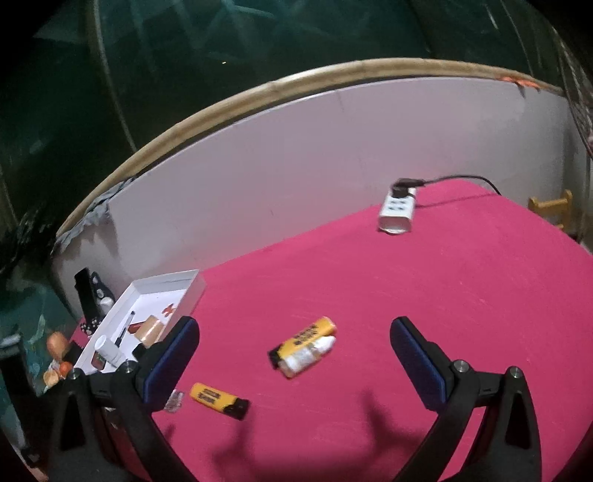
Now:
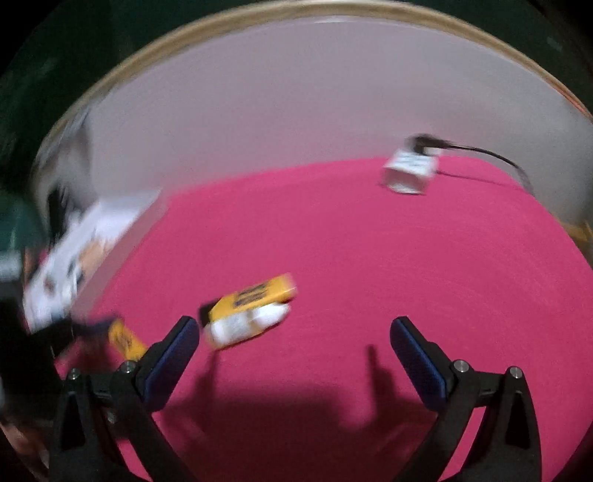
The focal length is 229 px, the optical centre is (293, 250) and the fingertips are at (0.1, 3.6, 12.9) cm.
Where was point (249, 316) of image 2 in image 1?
[310, 349]
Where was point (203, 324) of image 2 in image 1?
[276, 364]
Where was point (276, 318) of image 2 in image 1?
[329, 346]
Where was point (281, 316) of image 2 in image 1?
[331, 344]
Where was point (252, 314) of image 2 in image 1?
[312, 346]
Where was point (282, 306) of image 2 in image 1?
[330, 338]
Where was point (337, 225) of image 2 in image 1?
[353, 272]
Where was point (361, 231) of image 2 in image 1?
[372, 272]
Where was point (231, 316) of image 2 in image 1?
[297, 351]
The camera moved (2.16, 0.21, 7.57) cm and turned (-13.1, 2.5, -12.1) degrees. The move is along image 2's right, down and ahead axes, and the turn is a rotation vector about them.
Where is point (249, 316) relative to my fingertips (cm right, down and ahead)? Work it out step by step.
In image 1: (310, 349)
Lens distortion: small
With the camera's turn undone = (310, 349) rotated by (13.1, -2.5, 12.1) degrees = (285, 292)
Disparity in x = 285 − 249 = 36 px
Pixels from centre = 285 − 293 = -8 px
Depth = (focal length × move right − pixels from centre × move ahead) / disparity = (229 × 2.16 − (-8) × 7.57) / 36 = (494.64 − (-60.56)) / 36 = 555.2 / 36 = 15.4 cm
Right of the camera ≈ -3.1 cm
Down from the camera ≈ 4.7 cm
From the fingertips = (right, down, depth) − fingertips = (-3.1, 4.7, 15.4) − (0.1, 3.6, 12.9) = (-3.2, 1.1, 2.5) cm
Between the fingers? no
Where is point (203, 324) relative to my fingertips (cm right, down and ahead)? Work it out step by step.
In image 1: (276, 364)
Lens distortion: too large to triangulate
Depth by eye ≈ 16.0 cm
Right of the camera ≈ -7.0 cm
Down from the camera ≈ 5.8 cm
From the fingertips = (right, down, depth) − fingertips = (-7.0, 5.8, 16.0) − (0.1, 3.6, 12.9) = (-7.1, 2.2, 3.1) cm
Between the fingers? no
